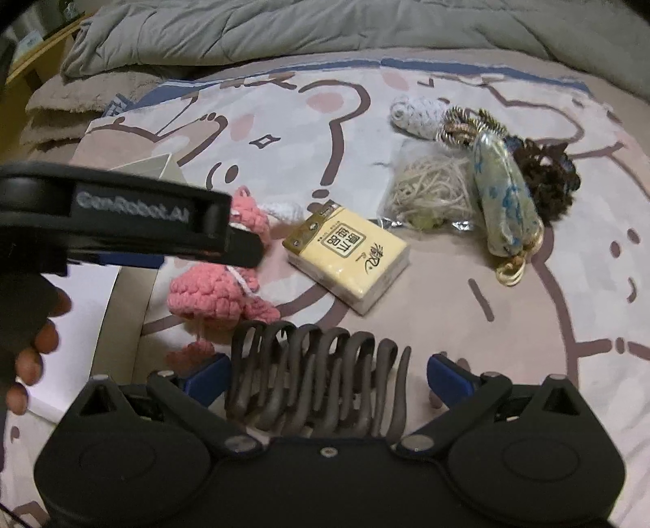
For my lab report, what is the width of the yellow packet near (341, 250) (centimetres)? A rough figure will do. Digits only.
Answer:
7
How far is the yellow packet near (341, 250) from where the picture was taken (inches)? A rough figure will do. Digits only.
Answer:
8
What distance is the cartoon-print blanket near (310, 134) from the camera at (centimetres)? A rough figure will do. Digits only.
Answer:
30
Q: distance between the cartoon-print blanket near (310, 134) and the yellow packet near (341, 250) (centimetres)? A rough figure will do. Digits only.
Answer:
17
